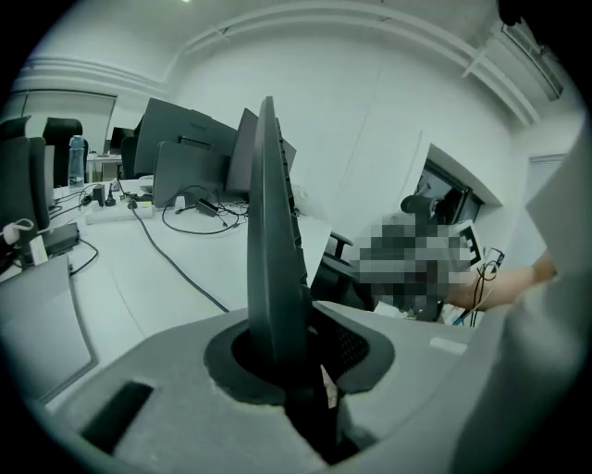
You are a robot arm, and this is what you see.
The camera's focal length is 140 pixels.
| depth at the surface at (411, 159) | 901 millimeters |
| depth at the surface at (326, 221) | 1246 millimeters |
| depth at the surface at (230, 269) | 313 millimeters |
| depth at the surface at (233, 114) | 1262 millimeters |
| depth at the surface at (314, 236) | 743 millimeters |
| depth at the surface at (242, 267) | 338 millimeters |
